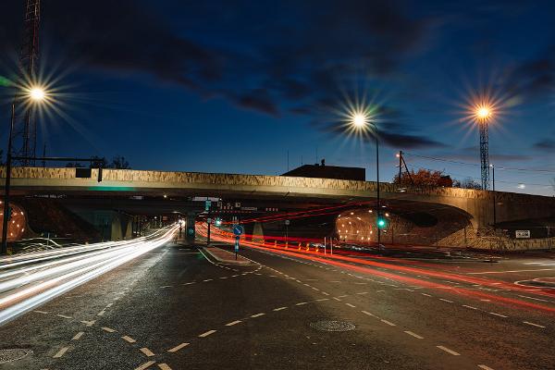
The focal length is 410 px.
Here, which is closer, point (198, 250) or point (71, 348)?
point (71, 348)

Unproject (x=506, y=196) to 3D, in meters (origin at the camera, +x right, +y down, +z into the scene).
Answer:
(33.27, 1.68, 59.88)

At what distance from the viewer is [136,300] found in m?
12.9

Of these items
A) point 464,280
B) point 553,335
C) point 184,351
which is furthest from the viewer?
point 464,280

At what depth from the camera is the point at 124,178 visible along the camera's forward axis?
143 feet

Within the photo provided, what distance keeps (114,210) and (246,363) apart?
75169 millimetres

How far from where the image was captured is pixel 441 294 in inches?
565

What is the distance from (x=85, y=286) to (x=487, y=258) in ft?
101

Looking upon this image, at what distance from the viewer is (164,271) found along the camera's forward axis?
72.5 feet

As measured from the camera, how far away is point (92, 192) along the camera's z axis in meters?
46.8

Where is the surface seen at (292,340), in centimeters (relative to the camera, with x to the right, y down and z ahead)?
(30, 307, 812)

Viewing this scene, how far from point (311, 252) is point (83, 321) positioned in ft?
115

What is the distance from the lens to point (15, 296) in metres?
12.3

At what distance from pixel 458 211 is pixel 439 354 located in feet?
182

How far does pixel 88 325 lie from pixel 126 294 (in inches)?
181

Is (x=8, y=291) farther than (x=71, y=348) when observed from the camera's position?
Yes

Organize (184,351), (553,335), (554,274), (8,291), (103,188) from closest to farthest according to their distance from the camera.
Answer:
(184,351), (553,335), (8,291), (554,274), (103,188)

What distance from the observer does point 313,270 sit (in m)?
22.9

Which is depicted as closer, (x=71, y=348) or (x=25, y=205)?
(x=71, y=348)

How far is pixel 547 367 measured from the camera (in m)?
6.62

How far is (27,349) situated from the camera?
298 inches

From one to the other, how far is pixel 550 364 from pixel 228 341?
5.58 m

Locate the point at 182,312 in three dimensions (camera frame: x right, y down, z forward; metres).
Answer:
(-2.52, 3.39, 10.97)
